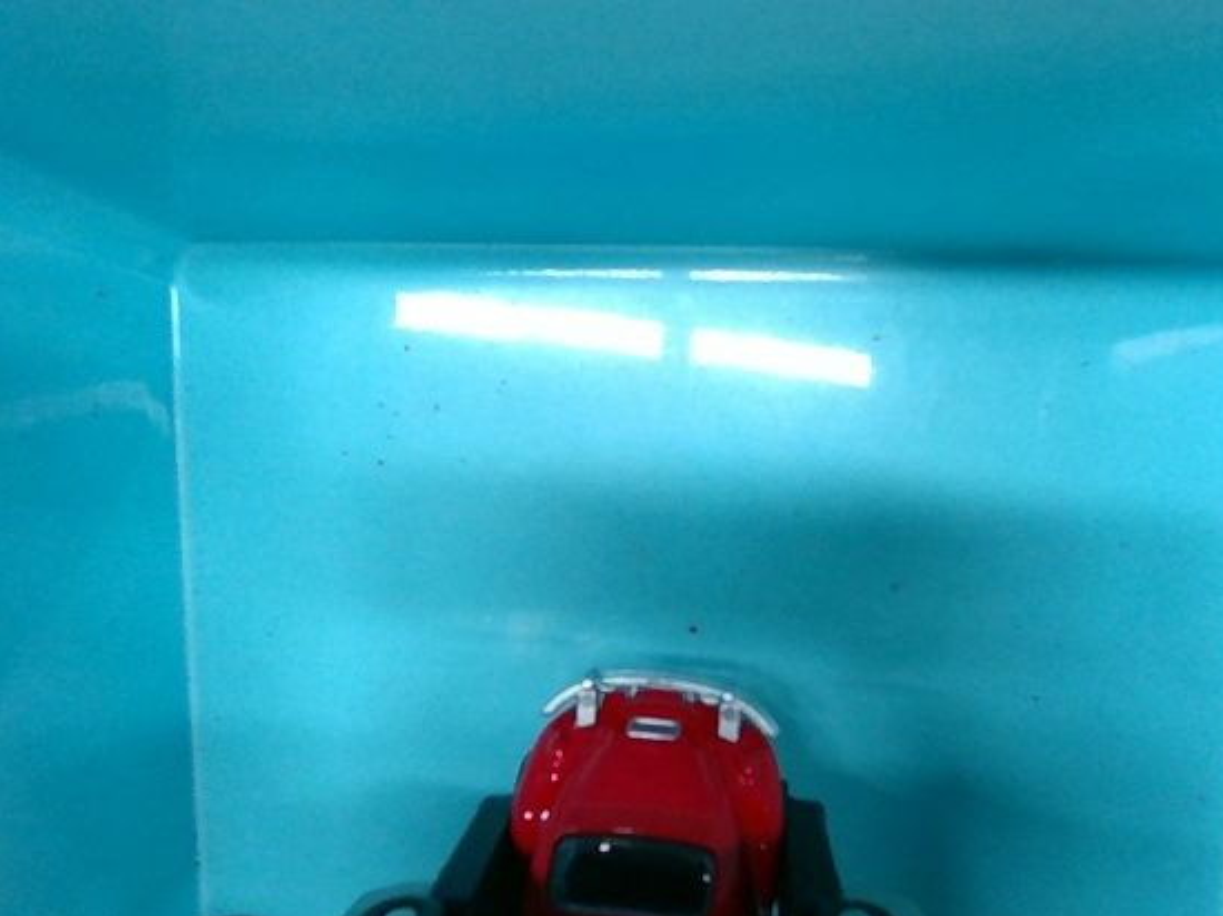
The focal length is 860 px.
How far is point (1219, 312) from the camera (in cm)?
16.5
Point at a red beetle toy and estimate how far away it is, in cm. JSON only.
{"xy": [645, 857], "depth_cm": 12.1}
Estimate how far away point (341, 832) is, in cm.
18.0
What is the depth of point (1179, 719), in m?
0.174
